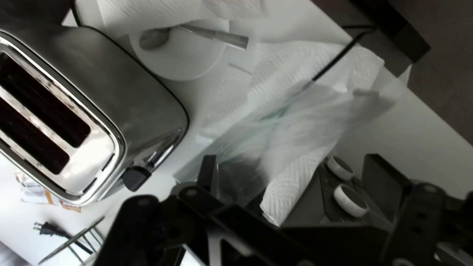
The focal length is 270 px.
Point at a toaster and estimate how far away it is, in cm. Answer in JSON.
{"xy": [94, 120], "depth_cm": 31.8}
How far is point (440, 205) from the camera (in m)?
0.102
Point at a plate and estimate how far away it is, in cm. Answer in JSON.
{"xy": [179, 61], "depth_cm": 46.2}
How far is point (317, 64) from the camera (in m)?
0.433
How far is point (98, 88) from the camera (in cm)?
33.5
